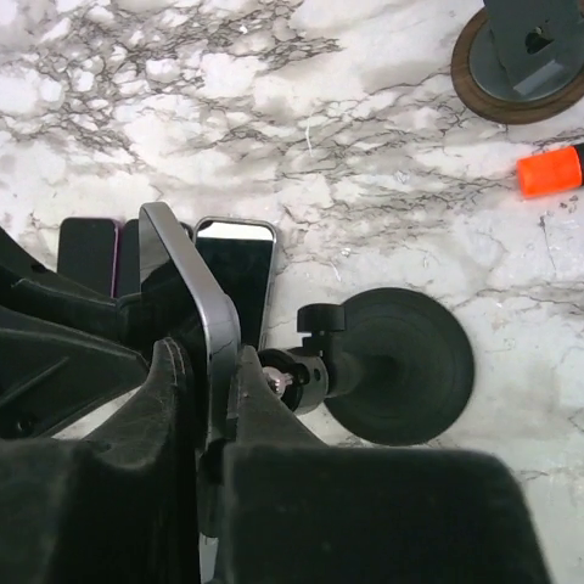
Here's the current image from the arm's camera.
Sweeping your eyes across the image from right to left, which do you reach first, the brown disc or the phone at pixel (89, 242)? the brown disc
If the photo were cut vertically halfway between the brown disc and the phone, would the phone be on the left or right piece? left
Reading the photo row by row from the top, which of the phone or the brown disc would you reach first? the brown disc
